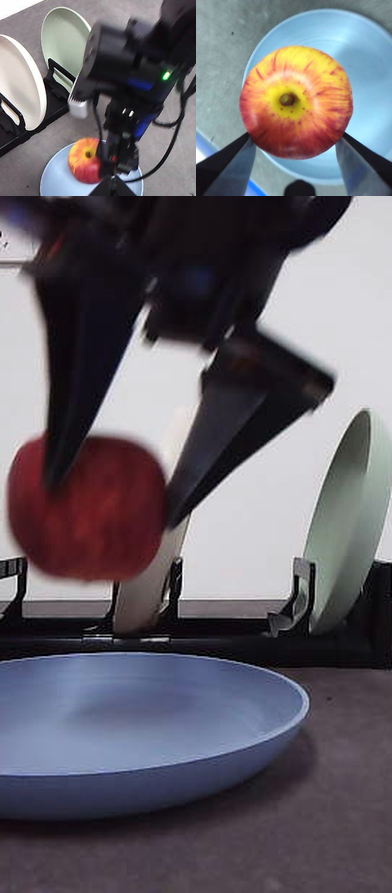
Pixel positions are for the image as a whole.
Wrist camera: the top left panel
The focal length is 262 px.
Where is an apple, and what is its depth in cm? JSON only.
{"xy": [86, 161], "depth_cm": 50.4}
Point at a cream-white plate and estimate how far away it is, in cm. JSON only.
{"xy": [16, 78], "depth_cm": 56.9}
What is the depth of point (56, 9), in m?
0.57
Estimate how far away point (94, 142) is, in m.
0.53
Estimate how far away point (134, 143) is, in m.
0.38
